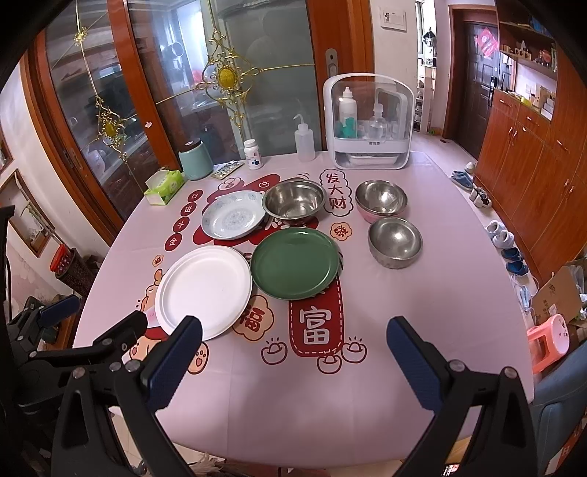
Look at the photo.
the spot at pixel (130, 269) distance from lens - 507 millimetres.
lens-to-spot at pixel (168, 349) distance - 75 millimetres.
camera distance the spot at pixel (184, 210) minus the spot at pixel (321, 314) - 254 millimetres.
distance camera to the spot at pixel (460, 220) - 472 millimetres.
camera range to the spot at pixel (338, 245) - 472 millimetres.
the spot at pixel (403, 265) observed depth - 386 millimetres.
